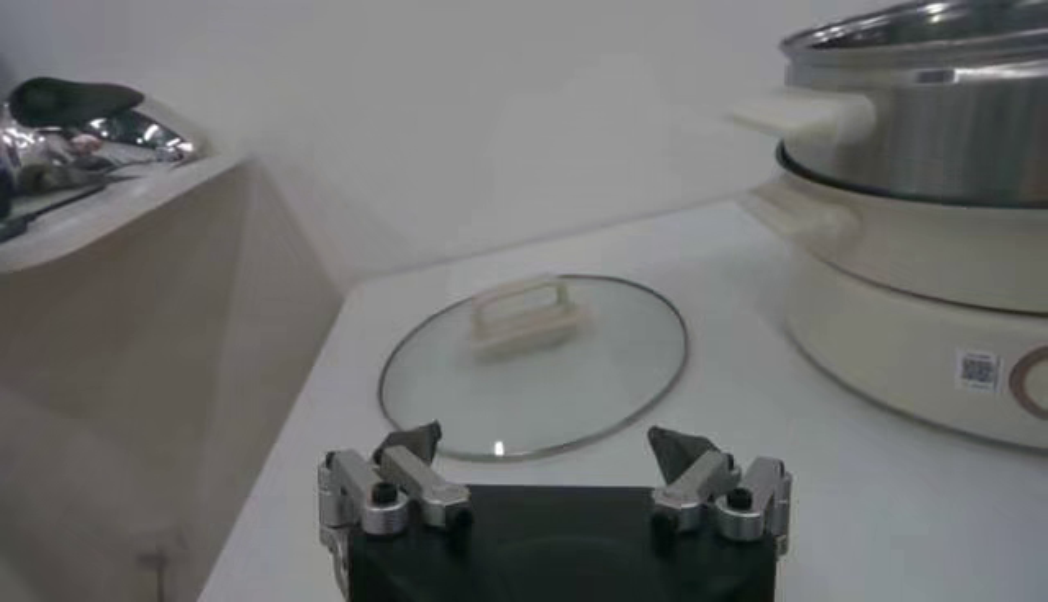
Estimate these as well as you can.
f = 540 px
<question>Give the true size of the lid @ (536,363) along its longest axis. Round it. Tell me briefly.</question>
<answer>End to end, the lid @ (536,363) spans about 27 cm.</answer>
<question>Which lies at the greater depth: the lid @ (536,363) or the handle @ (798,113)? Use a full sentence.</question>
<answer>Of the lid @ (536,363) and the handle @ (798,113), the more distant from the viewpoint is the lid.</answer>
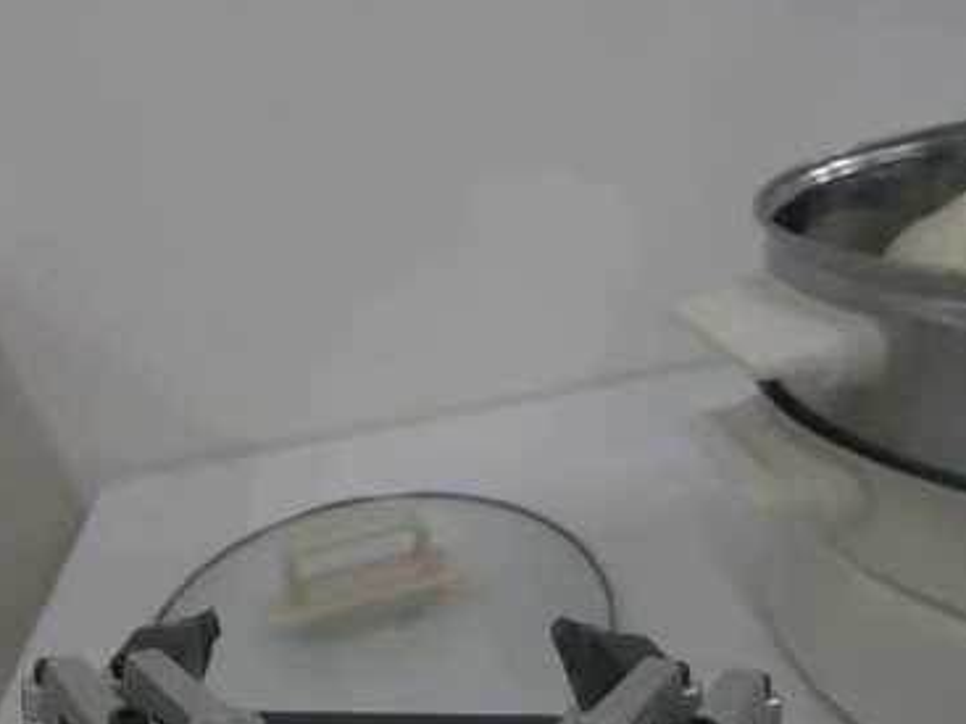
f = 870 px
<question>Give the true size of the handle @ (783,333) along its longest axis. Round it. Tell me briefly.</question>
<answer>End to end, the handle @ (783,333) spans about 8 cm.</answer>
